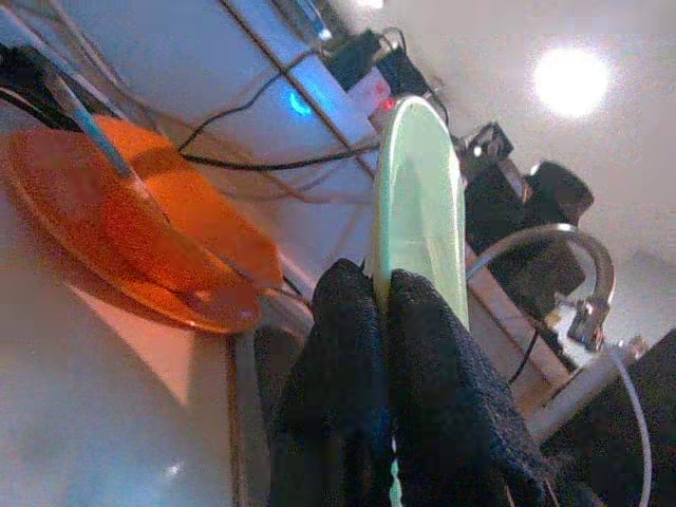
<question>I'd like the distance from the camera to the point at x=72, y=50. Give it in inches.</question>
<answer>16.7 inches.</answer>
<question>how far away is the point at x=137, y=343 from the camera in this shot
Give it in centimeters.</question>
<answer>24.8 centimeters.</answer>
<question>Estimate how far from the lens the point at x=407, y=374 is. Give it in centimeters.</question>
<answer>6.9 centimeters.</answer>
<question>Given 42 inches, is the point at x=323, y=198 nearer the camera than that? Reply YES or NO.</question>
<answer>YES.</answer>
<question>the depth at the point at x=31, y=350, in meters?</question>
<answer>0.189 meters.</answer>
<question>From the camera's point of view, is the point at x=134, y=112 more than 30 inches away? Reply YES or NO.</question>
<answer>NO.</answer>
